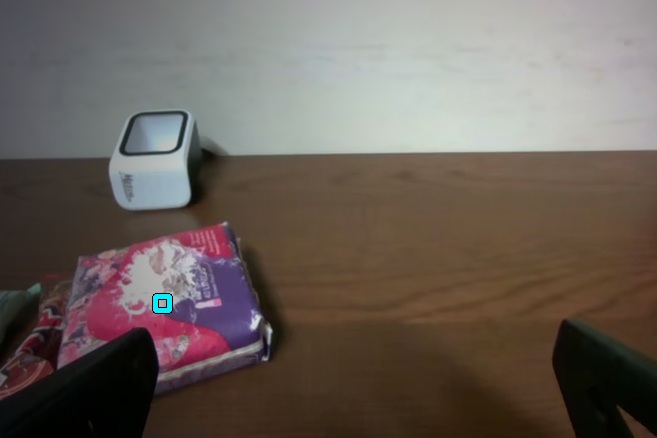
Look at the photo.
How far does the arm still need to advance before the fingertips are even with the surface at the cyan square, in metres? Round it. 0.13m.
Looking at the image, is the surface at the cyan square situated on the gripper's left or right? Left.
